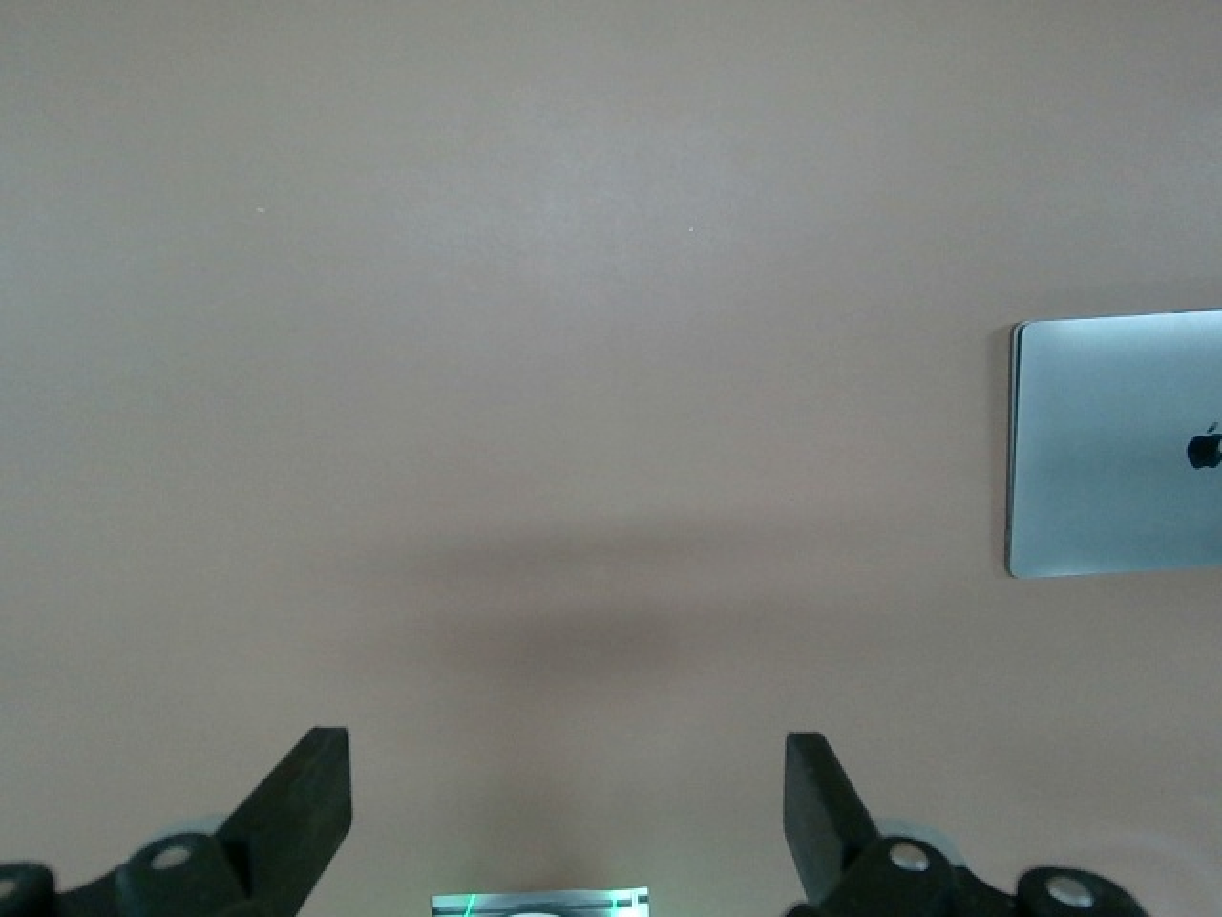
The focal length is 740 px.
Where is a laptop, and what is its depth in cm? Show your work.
Location: (1117, 392)
Endpoints: (1114, 318), (1114, 572)
Span in the image = 572 - 318 = 254 px
Actual span ≈ 20.8 cm
Depth = focal length · actual span / span in the image = 740 · 20.8 / 254 = 60.6 cm
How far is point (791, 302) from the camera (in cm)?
57.8
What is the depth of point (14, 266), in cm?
56.7
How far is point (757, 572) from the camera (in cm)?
61.3
